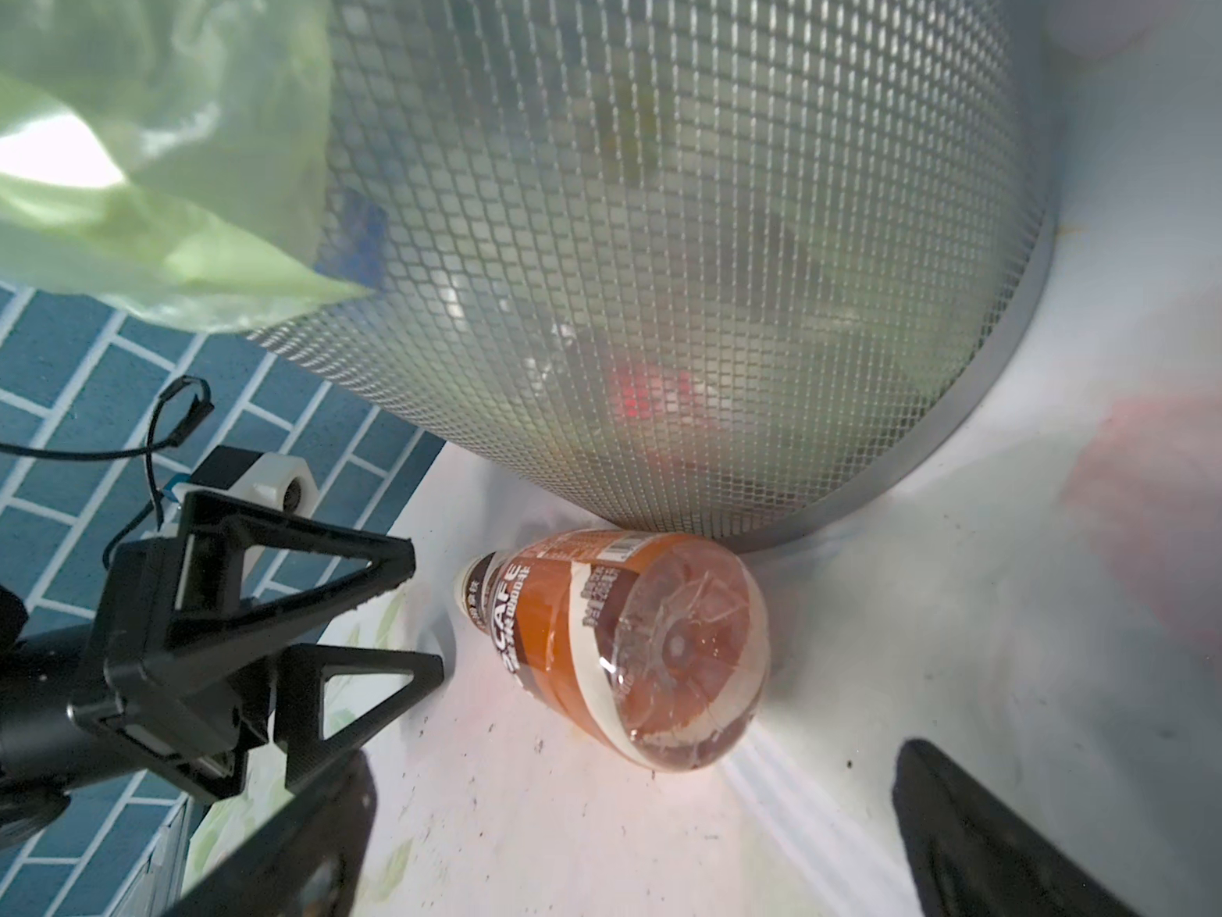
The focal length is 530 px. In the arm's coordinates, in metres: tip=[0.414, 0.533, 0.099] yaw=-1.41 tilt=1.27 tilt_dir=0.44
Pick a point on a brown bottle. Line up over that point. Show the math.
Brown bottle: at (623, 622)
Spot straight below the gripper: (815, 827)
Error right in the image ≈ -0.008 m
Error up in the image ≈ 0.033 m
Image right, in the arm's axes = (cos(yaw), sin(yaw)) = (cos(-1.41), sin(-1.41)) = (0.160, -0.987)
Image up, in the arm's axes = (-sin(yaw), cos(yaw)) = (0.987, 0.160)
Move = error right · image right + error up · image up = -0.008 · (0.160, -0.987) + 0.033 · (0.987, 0.160) = (0.031, 0.013) m
Target = tip + move = (0.414, 0.533) + (0.031, 0.013) = (0.445, 0.546) m
Length of the move = √(0.031² + 0.013²) = 0.034 m
Already lined up (within 0.02 m)? 0.034 ≥ 0.02, so no
